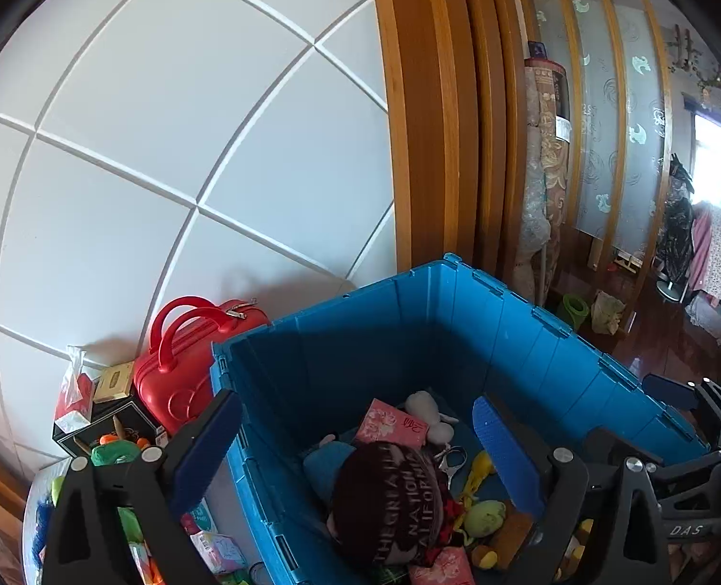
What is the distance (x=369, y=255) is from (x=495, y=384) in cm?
47.9

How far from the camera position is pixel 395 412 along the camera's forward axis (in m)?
0.50

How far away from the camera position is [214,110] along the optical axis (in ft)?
1.39

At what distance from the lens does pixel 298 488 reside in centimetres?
28.6

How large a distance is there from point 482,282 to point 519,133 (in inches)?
24.38

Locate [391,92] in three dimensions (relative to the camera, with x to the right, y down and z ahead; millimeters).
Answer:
(68, -434, 524)

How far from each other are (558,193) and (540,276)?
13.99 inches

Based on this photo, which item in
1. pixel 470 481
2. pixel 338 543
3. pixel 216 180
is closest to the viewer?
pixel 338 543

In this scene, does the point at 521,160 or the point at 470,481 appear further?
the point at 521,160

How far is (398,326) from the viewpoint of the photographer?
493 millimetres

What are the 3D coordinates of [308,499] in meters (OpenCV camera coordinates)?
(-0.064, 0.257, 0.294)

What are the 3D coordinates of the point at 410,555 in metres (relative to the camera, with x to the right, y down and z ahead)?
(0.067, 0.337, 0.259)

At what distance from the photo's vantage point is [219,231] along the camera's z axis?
0.54 m

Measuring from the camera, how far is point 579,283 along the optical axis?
1.13m

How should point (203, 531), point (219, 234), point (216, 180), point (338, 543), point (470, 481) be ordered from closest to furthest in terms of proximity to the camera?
point (338, 543), point (203, 531), point (470, 481), point (216, 180), point (219, 234)

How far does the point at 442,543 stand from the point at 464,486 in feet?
0.46

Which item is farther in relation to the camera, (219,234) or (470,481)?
(219,234)

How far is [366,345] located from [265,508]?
32.2 cm

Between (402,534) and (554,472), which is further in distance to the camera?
(402,534)

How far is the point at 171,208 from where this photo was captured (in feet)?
1.51

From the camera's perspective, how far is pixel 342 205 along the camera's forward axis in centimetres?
67.7

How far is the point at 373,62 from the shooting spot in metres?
0.54

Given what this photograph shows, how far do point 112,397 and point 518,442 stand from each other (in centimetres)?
65.8
